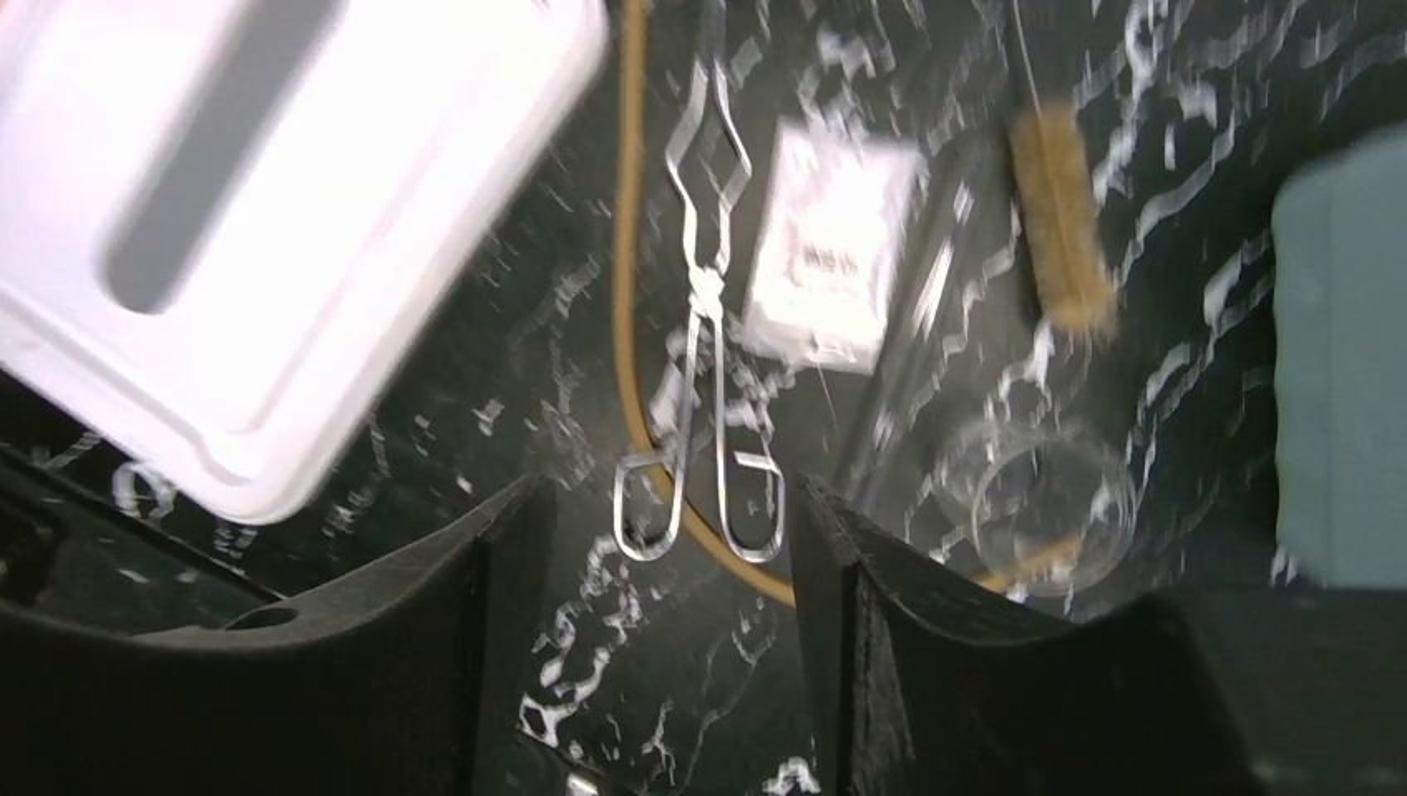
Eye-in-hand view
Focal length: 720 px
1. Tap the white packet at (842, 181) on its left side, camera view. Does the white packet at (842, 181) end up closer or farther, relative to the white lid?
Farther
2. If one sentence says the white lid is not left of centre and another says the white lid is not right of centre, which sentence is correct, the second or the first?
The second
